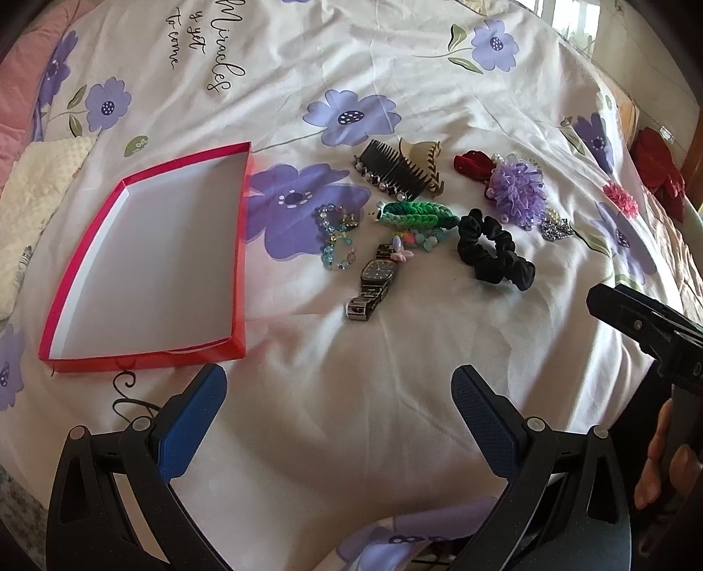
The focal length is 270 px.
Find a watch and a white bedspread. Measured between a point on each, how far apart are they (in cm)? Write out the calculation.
Watch: pixel (379, 272), depth ≈ 22.9 cm
White bedspread: pixel (338, 429), depth ≈ 14.2 cm
Gap in the image plane ≈ 10.1 cm
Depth gap = 22.9 - 14.2 = 8.7 cm
Straight-line distance = sqrt(gap in the image plane^2 + depth gap^2) = sqrt(10.1^2 + 8.7^2) = 13.3 cm
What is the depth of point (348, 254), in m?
0.248
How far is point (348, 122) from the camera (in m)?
0.382
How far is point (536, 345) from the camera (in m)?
0.157
